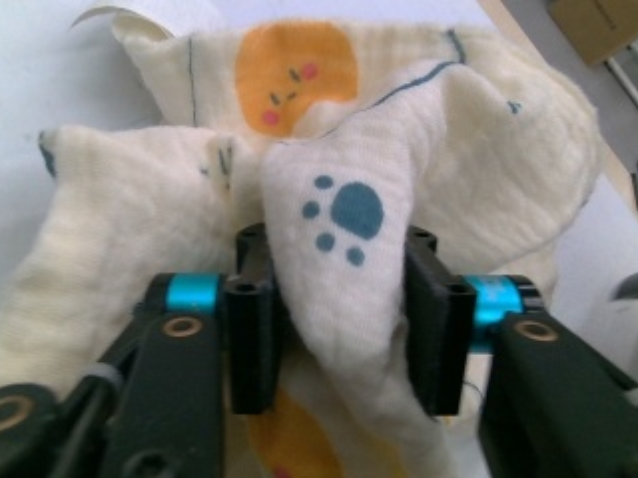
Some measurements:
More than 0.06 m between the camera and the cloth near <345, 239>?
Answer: yes
